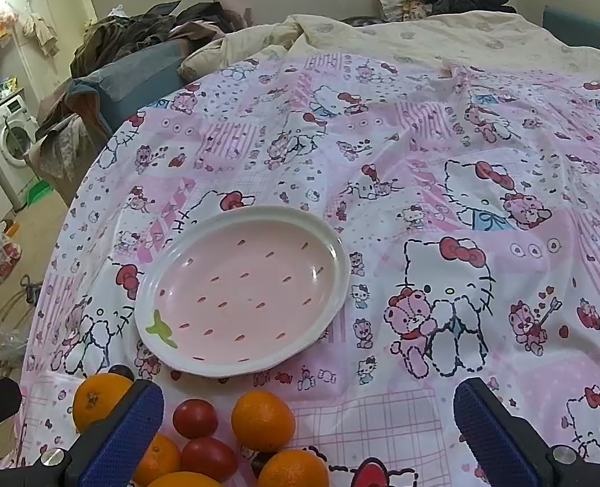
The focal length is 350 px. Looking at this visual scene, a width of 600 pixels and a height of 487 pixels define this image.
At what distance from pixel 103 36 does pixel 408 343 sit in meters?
1.010

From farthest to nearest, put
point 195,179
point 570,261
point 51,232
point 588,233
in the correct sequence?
point 51,232 → point 195,179 → point 588,233 → point 570,261

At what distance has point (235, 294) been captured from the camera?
0.326m

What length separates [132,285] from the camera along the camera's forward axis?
0.328 meters

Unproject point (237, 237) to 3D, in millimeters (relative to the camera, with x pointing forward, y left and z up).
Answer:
(374, 67, 7)

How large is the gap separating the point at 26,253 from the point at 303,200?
1866 mm

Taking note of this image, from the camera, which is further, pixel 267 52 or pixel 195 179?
pixel 267 52

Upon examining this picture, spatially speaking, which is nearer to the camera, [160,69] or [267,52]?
[160,69]

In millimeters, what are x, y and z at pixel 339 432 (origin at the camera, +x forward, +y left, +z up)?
(203, -25, -121)

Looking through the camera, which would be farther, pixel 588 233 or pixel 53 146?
pixel 53 146

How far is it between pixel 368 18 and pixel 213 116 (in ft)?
3.670

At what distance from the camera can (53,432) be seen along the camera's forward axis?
0.211 metres

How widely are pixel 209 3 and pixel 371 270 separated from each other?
1.376 meters

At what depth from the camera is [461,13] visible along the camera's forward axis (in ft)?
3.348

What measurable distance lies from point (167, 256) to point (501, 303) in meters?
0.320

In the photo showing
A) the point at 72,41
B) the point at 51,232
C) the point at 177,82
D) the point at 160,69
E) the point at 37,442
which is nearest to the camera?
the point at 37,442

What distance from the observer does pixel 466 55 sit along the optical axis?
0.848 metres

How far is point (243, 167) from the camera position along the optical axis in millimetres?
493

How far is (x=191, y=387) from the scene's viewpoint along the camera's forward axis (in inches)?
9.97

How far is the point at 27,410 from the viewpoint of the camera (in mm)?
237

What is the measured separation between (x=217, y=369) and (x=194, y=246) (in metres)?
0.161

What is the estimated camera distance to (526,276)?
0.265 metres

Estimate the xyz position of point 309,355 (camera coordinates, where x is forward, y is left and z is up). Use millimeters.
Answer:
(257, -7, -84)
